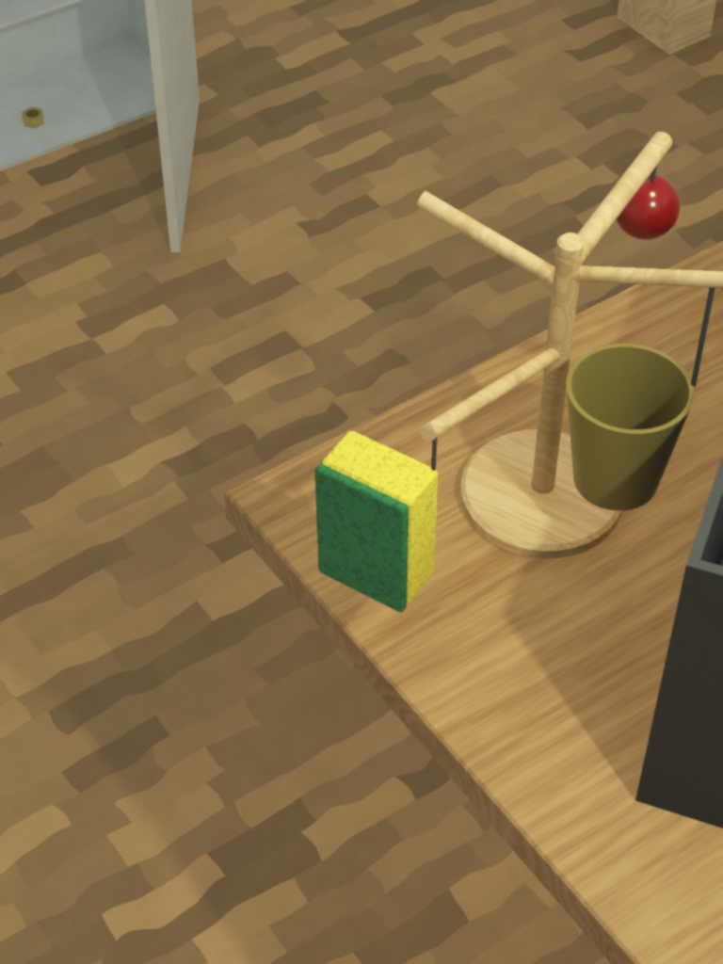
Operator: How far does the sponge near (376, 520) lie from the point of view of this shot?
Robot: Approx. 0.987 metres
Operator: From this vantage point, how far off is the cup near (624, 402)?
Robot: Approx. 1.107 metres
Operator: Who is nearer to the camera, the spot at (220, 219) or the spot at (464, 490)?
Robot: The spot at (464, 490)
